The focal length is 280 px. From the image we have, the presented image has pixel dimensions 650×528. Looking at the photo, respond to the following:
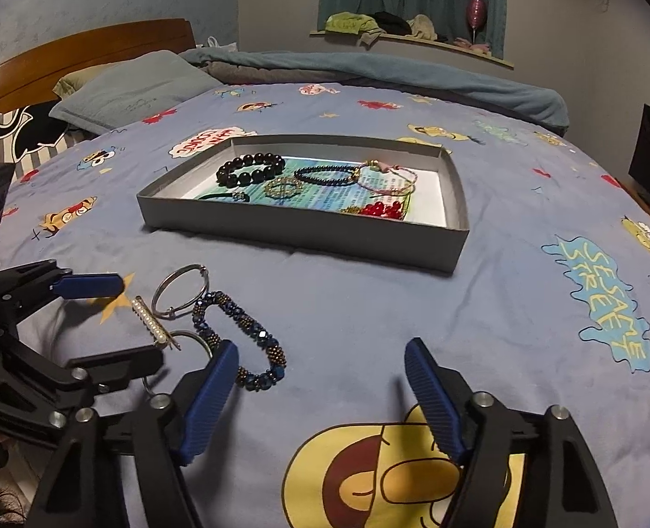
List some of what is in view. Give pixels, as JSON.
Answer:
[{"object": "blue beaded bracelet", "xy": [240, 335]}]

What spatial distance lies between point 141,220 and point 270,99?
0.670 m

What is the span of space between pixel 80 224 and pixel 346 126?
0.474m

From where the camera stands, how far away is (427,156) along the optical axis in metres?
0.314

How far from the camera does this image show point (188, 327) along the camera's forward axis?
0.158m

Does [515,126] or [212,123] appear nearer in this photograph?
[212,123]

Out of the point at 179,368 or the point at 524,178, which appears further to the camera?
the point at 524,178

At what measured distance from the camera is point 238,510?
84 millimetres

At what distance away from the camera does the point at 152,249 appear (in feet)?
0.714

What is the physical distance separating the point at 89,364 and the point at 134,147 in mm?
581

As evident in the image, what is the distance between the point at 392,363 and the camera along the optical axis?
13.6cm

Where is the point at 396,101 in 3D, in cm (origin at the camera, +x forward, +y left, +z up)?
(77.5, -22.9, 51.6)

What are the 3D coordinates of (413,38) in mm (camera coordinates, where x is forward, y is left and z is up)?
(1601, -689, 1752)

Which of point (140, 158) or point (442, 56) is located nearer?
point (140, 158)

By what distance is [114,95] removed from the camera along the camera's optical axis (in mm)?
645

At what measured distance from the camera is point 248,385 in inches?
5.04

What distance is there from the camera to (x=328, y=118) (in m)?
0.549

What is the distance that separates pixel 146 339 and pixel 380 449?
15.2cm
